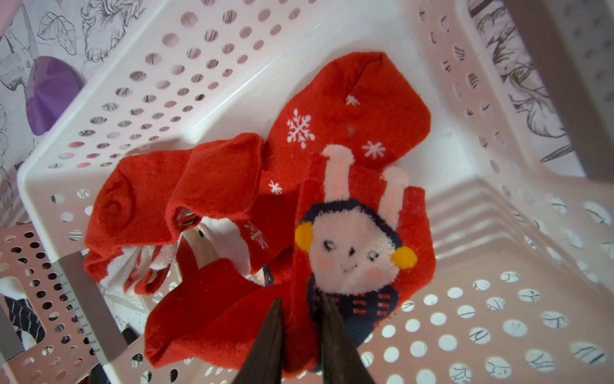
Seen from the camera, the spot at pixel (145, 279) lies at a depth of 15.0 cm.
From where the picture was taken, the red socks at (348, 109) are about 13.5 cm away.
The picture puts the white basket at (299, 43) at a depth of 15.6 cm.
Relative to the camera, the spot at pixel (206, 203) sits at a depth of 12.6 cm.
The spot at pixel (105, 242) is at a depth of 15.6 cm.
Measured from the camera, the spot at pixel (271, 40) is 15.0 cm away.
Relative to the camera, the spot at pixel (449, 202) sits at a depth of 14.6 cm.
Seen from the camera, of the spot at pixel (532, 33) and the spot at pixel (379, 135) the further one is the spot at pixel (379, 135).
